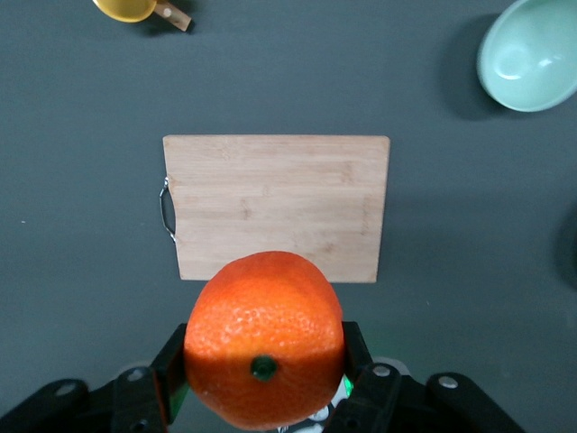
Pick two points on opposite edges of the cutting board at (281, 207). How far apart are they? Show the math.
Actual size: about 32.5 cm
Endpoints: (174, 206), (383, 209)
Apparent size = sqrt((383 - 174)^2 + (209 - 206)^2) = 209 px
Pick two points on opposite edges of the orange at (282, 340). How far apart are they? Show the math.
Actual size: about 6.0 cm
Endpoints: (185, 340), (343, 340)
Apparent size = 343 - 185 = 158 px
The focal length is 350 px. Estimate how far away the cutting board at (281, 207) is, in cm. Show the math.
Depth = focal length * actual size / apparent size = 350 * 32.5 / 209 = 54.4 cm
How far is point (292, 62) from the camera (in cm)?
48.2
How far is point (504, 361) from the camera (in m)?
0.65
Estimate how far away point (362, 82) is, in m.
0.49
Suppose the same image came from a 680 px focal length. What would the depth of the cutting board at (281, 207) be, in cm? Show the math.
Depth = focal length * actual size / apparent size = 680 * 32.5 / 209 = 105.7 cm
